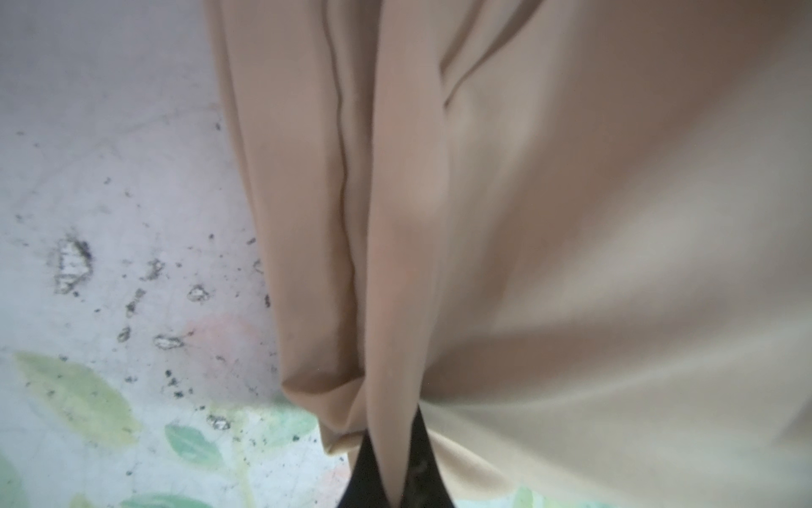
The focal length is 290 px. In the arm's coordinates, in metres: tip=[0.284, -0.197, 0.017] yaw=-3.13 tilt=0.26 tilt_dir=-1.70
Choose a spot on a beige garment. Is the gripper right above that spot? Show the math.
Beige garment: pixel (483, 108)
Where the gripper would land: (393, 395)
Error right in the picture ≈ 0.021 m
Error up in the picture ≈ 0.085 m
Picture right, in the arm's axes = (cos(yaw), sin(yaw)) = (cos(-3.13), sin(-3.13)) = (-1.000, -0.012)
Picture up, in the arm's axes = (-sin(yaw), cos(yaw)) = (0.012, -1.000)
Move = error right × picture right + error up × picture up = 0.021 × (-1.000, -0.012) + 0.085 × (0.012, -1.000) = (-0.020, -0.085) m
Goal = tip + move = (0.284, -0.197) + (-0.020, -0.085) = (0.264, -0.282) m
Length of the move = √((-0.020)² + (-0.085)²) = 0.087 m
Lined up (within 0.02 m)? 0.087 ≥ 0.02, so no
